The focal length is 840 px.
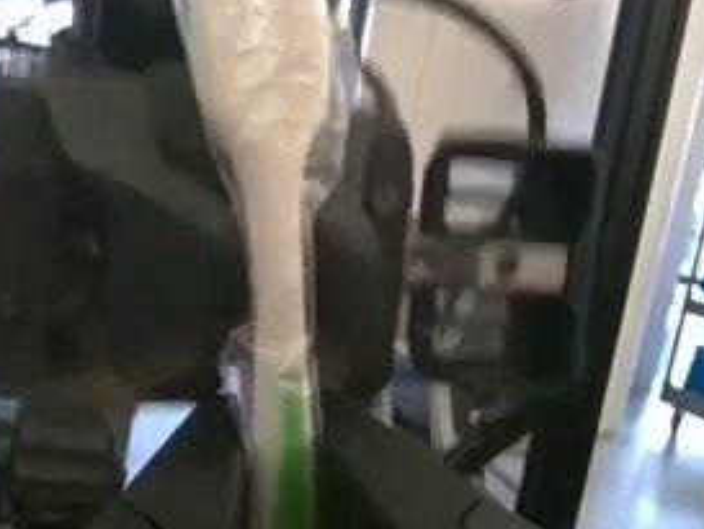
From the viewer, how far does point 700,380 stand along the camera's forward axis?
423.6 centimetres

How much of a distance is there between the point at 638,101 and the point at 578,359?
0.446 metres

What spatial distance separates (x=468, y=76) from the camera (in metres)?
4.317

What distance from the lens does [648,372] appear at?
444.0cm

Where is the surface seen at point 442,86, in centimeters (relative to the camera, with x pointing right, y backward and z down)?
(42.4, -430.1, -88.1)

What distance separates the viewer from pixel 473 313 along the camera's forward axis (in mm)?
199

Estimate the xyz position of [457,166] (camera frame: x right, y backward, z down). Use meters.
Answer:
(0.023, -0.195, -0.022)

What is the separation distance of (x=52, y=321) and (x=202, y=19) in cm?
7.0

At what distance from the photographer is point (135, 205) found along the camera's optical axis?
0.129m

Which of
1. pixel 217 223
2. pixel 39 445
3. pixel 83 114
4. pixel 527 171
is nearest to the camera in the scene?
pixel 217 223

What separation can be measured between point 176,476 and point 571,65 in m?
4.447

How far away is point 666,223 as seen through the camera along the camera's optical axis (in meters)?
4.266

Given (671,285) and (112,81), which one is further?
(671,285)

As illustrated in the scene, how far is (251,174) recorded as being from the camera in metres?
0.097

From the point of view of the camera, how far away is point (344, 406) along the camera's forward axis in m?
0.101

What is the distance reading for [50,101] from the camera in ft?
0.461

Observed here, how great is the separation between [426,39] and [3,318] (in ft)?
14.058

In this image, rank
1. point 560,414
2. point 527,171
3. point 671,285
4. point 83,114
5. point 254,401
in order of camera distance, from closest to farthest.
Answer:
point 254,401 → point 83,114 → point 527,171 → point 560,414 → point 671,285

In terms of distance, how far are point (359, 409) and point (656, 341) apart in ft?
15.025

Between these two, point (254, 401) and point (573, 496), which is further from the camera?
point (573, 496)

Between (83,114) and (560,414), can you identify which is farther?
(560,414)

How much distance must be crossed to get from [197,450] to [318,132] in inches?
1.56

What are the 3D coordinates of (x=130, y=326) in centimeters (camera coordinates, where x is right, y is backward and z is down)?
(-3.6, -13.2, 1.0)
